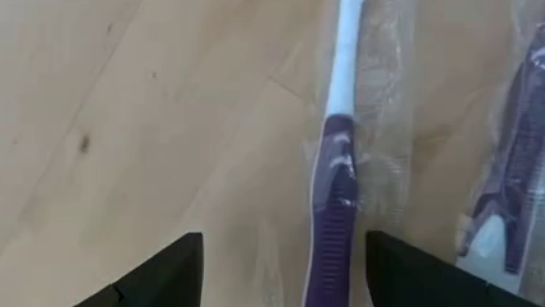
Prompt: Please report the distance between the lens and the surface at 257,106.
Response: 10.8cm.

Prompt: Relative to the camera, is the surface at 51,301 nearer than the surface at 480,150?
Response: No.

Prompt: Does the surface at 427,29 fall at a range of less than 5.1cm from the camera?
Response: No.

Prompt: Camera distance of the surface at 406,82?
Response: 9.9cm.

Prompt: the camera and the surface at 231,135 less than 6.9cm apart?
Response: No.

